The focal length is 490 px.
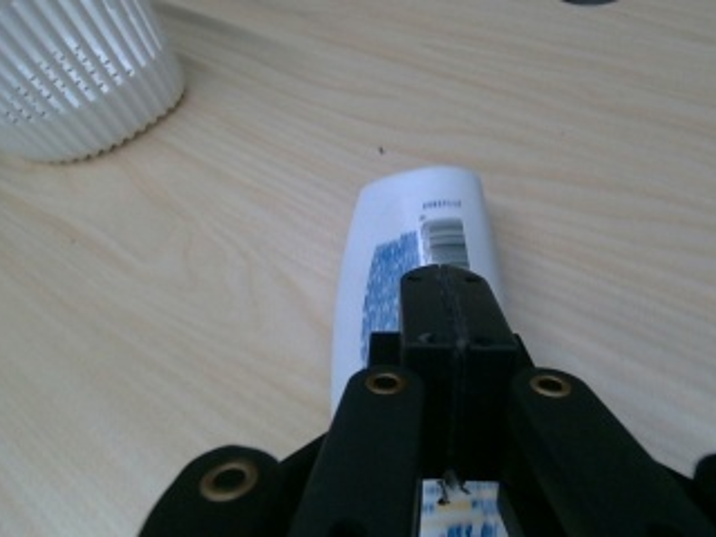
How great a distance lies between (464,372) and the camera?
0.245 ft

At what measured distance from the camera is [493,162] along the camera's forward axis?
22.4 centimetres

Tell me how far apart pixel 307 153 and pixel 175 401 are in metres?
0.133

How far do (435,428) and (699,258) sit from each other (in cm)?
15.9

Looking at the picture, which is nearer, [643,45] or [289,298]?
[289,298]

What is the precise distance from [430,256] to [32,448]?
0.554ft

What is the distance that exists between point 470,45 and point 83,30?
0.197m

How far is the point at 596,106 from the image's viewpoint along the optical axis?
0.757ft

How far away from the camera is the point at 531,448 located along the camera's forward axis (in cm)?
6.1

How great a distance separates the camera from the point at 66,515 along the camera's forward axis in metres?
0.177

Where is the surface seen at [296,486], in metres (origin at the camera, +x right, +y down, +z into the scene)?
(-0.008, 0.028, 0.062)

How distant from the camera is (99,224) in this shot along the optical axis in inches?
9.98

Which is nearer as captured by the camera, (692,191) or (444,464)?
(444,464)

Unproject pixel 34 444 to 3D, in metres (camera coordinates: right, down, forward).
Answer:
(-0.124, 0.067, 0.194)

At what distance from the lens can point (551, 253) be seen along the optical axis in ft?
0.632

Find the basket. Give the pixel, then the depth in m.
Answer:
[54,77], 0.240 m

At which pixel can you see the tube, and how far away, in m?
(410, 236), 0.167 m

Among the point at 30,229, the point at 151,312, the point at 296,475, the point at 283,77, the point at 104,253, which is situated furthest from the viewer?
the point at 283,77

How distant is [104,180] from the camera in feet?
0.892
